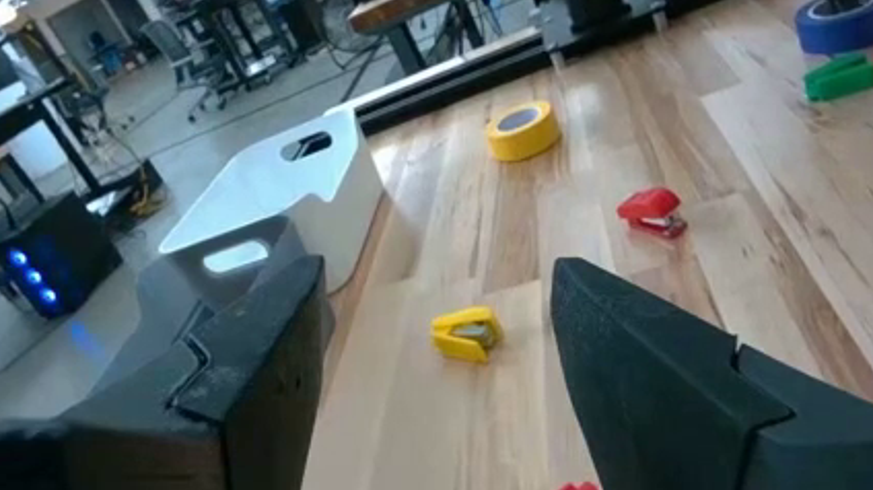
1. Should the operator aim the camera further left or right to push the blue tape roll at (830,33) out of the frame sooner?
left
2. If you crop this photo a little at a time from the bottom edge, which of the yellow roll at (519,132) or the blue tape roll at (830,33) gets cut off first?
the yellow roll
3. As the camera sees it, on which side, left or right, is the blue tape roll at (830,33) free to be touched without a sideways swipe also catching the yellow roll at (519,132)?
right
